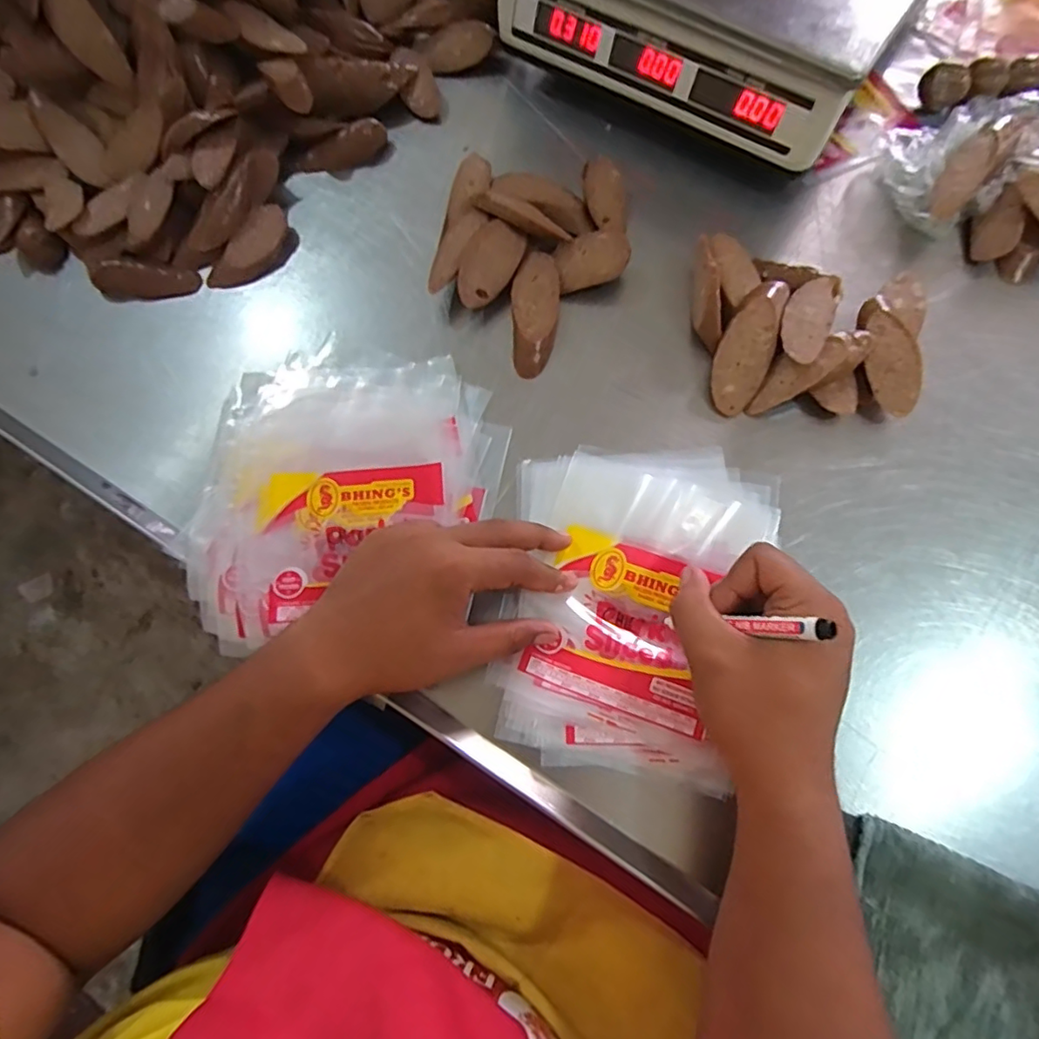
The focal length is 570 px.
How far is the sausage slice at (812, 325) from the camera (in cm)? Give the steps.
Edges: (823, 274), (797, 364)
Real size ≈ 7.0 cm
Apparent size = √((823 - 797)² + (364 - 274)²) = 94 px
Depth = focal length × real size / apparent size = 570 × 7.0 / 94 = 42.4 cm
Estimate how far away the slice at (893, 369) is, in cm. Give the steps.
Edges: (890, 313), (890, 417)
Real size ≈ 7.8 cm
Apparent size = 417 - 313 = 104 px
Depth = focal length × real size / apparent size = 570 × 7.8 / 104 = 42.8 cm
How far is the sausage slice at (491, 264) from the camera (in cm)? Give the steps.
Edges: (509, 225), (464, 307)
Real size ≈ 7.6 cm
Apparent size = √((509 - 464)² + (307 - 225)²) = 94 px
Depth = focal length × real size / apparent size = 570 × 7.6 / 94 = 46.1 cm
